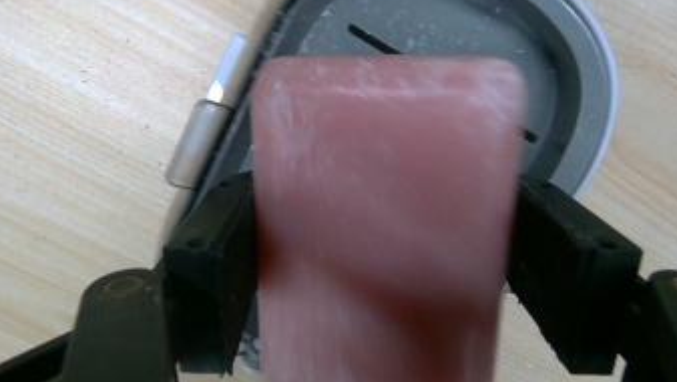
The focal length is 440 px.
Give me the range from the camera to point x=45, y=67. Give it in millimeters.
153 millimeters.
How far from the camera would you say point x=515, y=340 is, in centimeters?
18.3 centimeters.
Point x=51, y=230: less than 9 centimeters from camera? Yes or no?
No.
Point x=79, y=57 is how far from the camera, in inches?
5.9 inches.
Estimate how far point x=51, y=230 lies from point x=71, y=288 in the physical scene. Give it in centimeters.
2.8 centimeters.
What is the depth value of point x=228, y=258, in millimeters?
72 millimeters.
